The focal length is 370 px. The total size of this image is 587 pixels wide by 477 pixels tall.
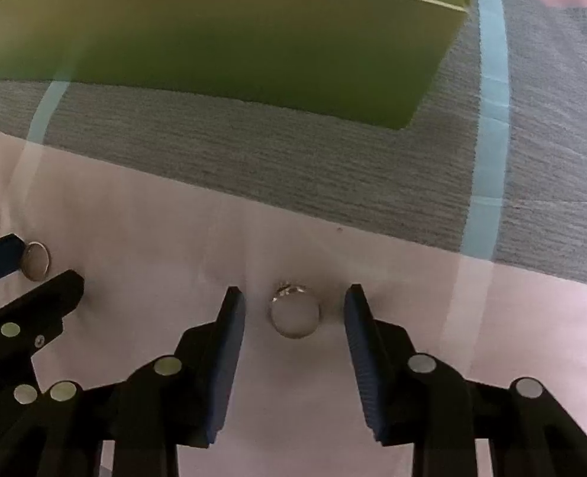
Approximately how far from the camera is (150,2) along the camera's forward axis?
7.9 centimetres

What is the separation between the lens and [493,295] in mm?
122

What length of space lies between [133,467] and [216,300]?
7.8 centimetres

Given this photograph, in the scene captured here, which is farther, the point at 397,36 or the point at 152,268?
the point at 152,268

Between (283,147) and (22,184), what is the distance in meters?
0.126

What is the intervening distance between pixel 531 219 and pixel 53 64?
0.706 feet

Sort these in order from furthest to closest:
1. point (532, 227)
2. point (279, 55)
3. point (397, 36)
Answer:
1. point (532, 227)
2. point (279, 55)
3. point (397, 36)

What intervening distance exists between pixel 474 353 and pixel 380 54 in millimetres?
108

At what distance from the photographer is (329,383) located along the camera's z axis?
0.399 feet

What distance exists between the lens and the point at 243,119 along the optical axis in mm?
134

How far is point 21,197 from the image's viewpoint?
0.448ft

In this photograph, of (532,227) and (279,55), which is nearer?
(279,55)

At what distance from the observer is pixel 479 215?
125mm

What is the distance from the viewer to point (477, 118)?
0.425ft

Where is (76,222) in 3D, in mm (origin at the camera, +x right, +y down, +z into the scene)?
(-91, -5, 133)

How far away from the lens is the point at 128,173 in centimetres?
13.4

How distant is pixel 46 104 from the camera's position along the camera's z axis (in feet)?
0.464

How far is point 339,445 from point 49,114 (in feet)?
0.630

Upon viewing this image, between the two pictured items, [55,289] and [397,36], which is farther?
[55,289]

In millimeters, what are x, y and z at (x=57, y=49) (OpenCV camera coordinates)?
(-97, -74, 110)

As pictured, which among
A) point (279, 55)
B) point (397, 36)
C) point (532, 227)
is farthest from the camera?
point (532, 227)

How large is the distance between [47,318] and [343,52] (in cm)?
12.8

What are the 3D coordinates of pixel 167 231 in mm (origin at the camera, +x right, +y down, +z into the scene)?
(-47, -2, 131)
